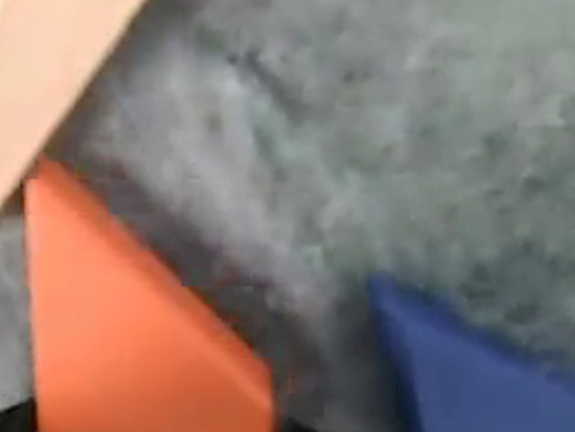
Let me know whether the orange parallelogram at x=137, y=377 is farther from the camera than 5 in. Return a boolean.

false

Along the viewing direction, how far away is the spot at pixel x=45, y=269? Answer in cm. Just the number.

9.8

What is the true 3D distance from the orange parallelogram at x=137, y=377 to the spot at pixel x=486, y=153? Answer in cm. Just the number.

4.2

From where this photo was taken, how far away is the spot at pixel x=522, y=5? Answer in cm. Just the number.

9.9

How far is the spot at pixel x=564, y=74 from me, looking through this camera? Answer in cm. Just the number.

10.3

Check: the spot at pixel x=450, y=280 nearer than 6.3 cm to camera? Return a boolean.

false

